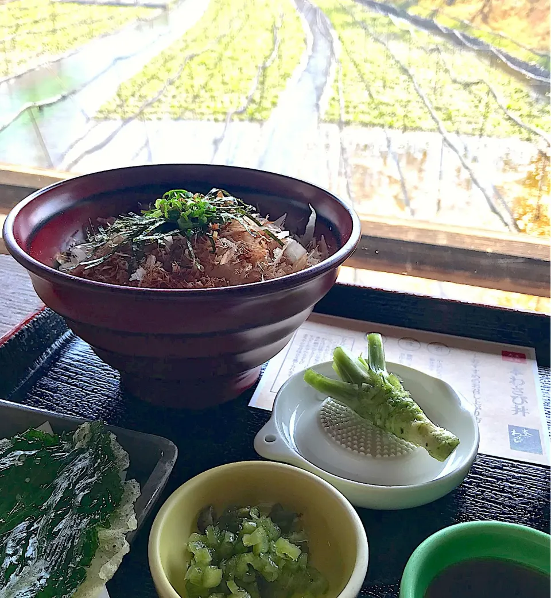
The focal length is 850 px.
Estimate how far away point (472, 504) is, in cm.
41.0
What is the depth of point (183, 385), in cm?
43.4
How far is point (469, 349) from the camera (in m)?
0.523
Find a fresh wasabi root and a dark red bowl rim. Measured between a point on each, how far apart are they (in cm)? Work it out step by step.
Fresh wasabi root: pixel (381, 399), depth ≈ 42.6 cm
Dark red bowl rim: pixel (209, 292), depth ≈ 38.2 cm
Offset in the image plane ≈ 9.8 cm
Depth offset = 42.6 - 38.2 = 4.4 cm
Straight-line distance = √(offset in the image plane² + depth offset²) = √(9.8² + 4.4²) = 10.7 cm
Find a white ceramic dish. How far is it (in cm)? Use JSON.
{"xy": [369, 445], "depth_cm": 42.5}
